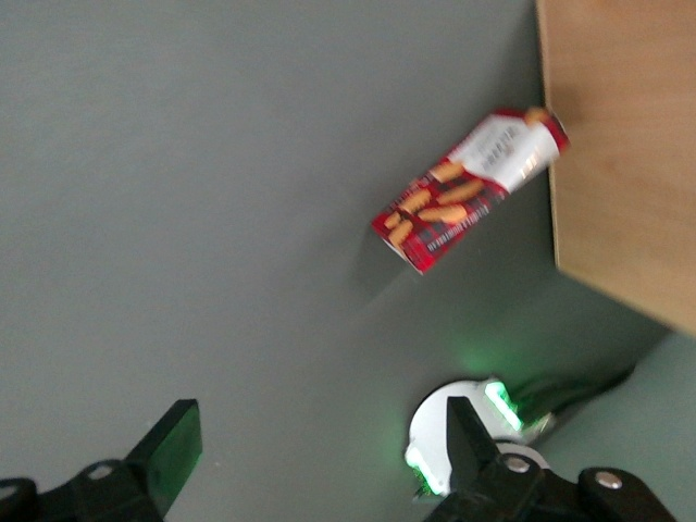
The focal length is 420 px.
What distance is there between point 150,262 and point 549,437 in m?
0.735

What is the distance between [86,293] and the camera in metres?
0.461

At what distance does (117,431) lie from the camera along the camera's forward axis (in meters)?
0.526

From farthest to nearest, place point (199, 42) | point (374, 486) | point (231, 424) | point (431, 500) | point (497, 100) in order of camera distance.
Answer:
1. point (431, 500)
2. point (374, 486)
3. point (231, 424)
4. point (497, 100)
5. point (199, 42)

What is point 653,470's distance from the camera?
657mm

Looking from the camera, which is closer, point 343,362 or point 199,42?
point 199,42

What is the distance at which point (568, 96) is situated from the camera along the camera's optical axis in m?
0.471

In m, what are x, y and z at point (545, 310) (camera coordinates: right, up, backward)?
(0.292, -0.066, -0.631)

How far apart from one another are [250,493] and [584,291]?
58.1cm

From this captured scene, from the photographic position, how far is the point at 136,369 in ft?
1.655

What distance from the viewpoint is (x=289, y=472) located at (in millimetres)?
618

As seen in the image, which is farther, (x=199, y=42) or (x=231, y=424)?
(x=231, y=424)

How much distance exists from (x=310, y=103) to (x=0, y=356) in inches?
17.20

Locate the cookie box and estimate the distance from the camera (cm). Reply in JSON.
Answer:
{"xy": [469, 195], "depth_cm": 43.8}

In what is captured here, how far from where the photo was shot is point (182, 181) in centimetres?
44.7

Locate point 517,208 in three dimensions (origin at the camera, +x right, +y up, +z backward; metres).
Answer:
(0.222, 0.078, -0.562)

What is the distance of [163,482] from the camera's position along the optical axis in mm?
119

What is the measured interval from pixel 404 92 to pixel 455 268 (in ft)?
0.767
